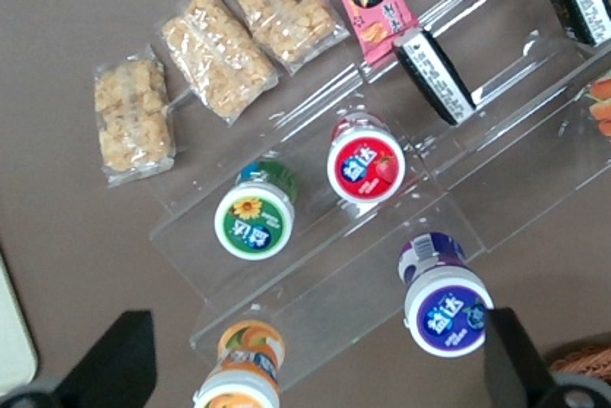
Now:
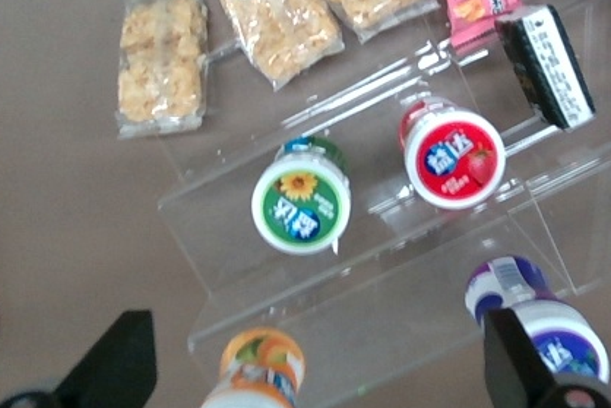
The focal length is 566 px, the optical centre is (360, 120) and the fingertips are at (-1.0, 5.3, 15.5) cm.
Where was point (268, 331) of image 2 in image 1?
[249, 322]
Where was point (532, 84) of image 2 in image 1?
[423, 93]
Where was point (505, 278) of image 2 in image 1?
[421, 252]
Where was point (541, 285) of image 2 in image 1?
[450, 253]
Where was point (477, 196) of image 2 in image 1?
[388, 193]
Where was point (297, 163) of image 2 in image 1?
[244, 191]
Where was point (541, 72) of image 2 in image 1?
[426, 84]
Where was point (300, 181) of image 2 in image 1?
[249, 205]
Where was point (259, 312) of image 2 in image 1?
[241, 308]
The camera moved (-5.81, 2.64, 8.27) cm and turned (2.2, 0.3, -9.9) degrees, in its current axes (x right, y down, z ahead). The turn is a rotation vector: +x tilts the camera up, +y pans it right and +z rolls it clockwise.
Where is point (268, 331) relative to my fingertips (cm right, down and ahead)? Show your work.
Same point in image 1: (249, 322)
Lens distortion: small
Without the rotation = (249, 322) rotated by (-2.2, -0.3, 9.9) degrees = (209, 324)
Shift in x = 209 − 268 = -59 px
Pixels from centre = 209 − 360 = -151 px
Depth = (focal length × move right − pixels from centre × move ahead) / shift = (566 × (-5.81) − (-151) × 8.27) / (-59) = (-3288.46 − (-1248.77)) / (-59) = -2039.69 / (-59) = 34.6 cm
Right of the camera = (x − centre x) × depth / focal length = (268 − 360) × 34.6 / 566 = -5.6 cm
Down from the camera = (y − centre y) × depth / focal length = (331 − 120) × 34.6 / 566 = 12.9 cm
From the fingertips = (right, down, depth) − fingertips = (-5.6, 12.9, 34.6) − (-1.0, 5.3, 15.5) = (-4.6, 7.6, 19.1) cm
Between the fingers? no
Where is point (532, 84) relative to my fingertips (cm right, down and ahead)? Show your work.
Same point in image 1: (423, 93)
Lens distortion: small
Without the rotation = (423, 93) rotated by (-2.2, -0.3, 9.9) degrees = (422, 126)
Shift in x = 422 − 532 = -110 px
Pixels from centre = 422 − 360 = 62 px
Depth = (focal length × move right − pixels from centre × move ahead) / shift = (566 × (-5.81) − 62 × 8.27) / (-110) = (-3288.46 − 512.74) / (-110) = -3801.2 / (-110) = 34.6 cm
Right of the camera ≈ 10.6 cm
Down from the camera ≈ -2.3 cm
From the fingertips = (right, down, depth) − fingertips = (10.6, -2.3, 34.6) − (-1.0, 5.3, 15.5) = (11.6, -7.6, 19.1) cm
Between the fingers? no
